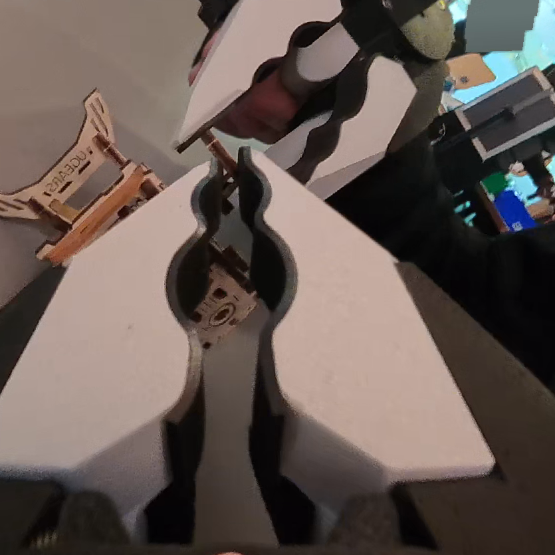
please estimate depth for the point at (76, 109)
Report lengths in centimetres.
25.1
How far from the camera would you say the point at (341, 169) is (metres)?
0.182
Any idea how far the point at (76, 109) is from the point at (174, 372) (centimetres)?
21.8
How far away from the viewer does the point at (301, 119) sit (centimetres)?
24.8
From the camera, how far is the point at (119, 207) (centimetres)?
17.9
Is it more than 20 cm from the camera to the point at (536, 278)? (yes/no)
Yes.
